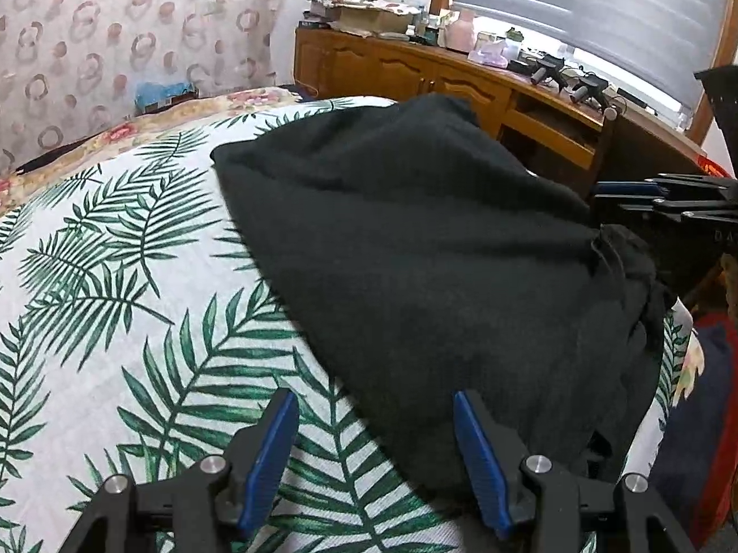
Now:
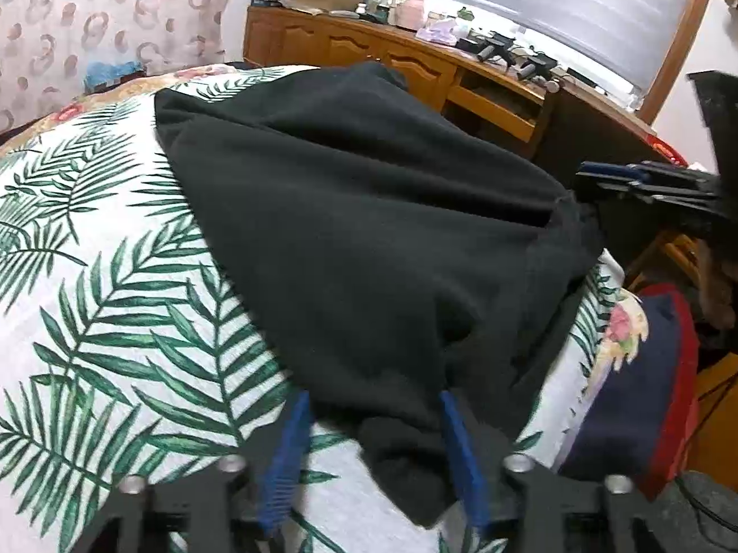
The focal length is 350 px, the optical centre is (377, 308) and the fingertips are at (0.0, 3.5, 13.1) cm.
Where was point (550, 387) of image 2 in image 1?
[633, 447]
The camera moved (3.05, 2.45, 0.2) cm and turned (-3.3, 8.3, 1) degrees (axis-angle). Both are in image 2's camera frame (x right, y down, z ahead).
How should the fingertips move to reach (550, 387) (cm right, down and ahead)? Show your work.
In image 1: (633, 447)
Lens distortion: too large to triangulate
Depth ~ 16.2 cm
Right of the camera ~ 8.9 cm
Down from the camera ~ 4.1 cm
From the fingertips = (right, down, depth) - fingertips = (8.9, 4.1, 16.2) - (0.0, 3.5, 13.1) = (8.9, 0.6, 3.1) cm
Would closing now pinch that exact spot? no
